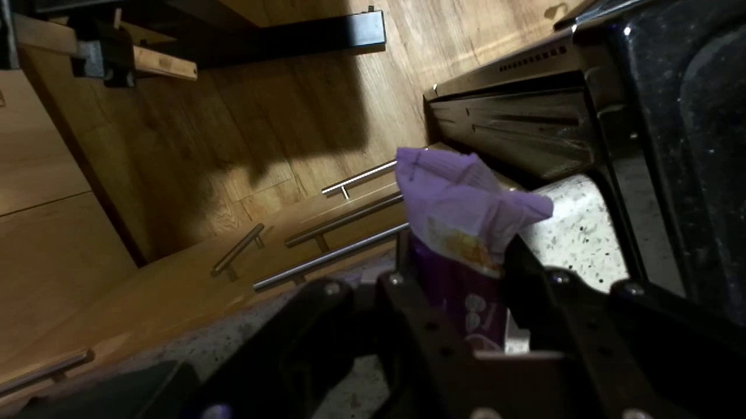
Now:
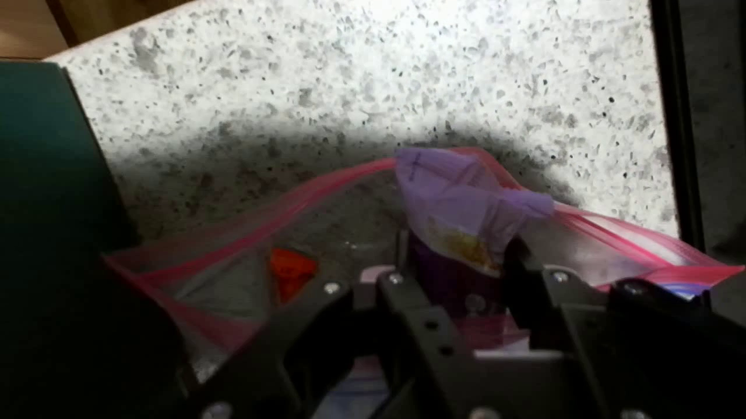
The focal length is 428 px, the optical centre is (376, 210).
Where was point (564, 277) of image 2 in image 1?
on the gripper
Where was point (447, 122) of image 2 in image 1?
hidden
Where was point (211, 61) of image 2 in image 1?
hidden
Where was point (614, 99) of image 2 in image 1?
hidden
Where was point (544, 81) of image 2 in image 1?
hidden
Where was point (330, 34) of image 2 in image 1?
hidden
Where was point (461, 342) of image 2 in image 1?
on the gripper
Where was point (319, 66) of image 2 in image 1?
hidden
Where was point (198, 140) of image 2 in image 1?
hidden
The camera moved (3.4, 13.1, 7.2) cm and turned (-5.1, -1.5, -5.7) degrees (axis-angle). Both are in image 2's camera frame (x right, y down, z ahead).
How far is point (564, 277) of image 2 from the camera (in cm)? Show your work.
Same point in image 1: it moves with the camera, so can't triangulate
Depth by eye ≈ 12.7 cm
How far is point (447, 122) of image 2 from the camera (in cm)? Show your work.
Same point in image 1: hidden, so can't triangulate
Depth by eye ≈ 21.0 cm
